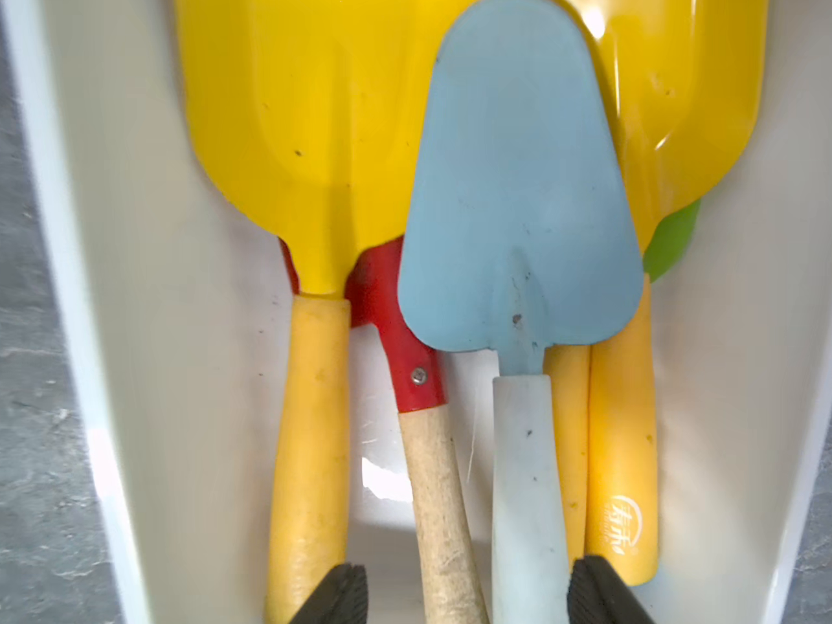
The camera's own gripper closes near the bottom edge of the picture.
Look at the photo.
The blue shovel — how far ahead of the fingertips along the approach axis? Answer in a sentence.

The forward offset of the blue shovel from the gripper's fingertips along the gripper's pointing direction is 5.9 cm.

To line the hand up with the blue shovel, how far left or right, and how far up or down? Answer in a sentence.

The lateral and vertical move bringing the gripper in line with the blue shovel is 1.5 cm to the right and 5.5 cm up.

